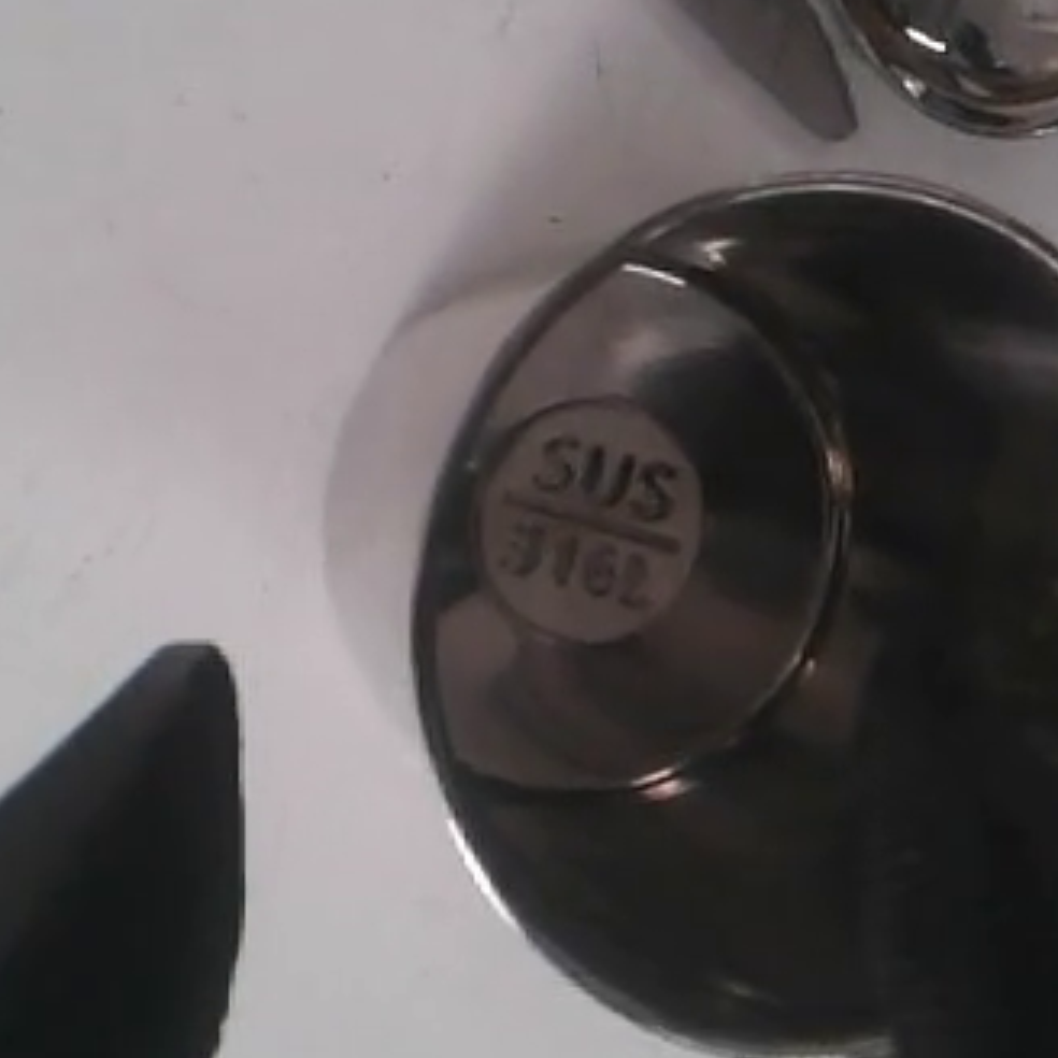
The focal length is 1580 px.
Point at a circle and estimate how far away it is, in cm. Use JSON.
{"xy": [588, 501], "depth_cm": 22.4}
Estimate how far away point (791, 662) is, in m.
0.230
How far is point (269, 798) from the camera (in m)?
0.213
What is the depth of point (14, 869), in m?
0.084
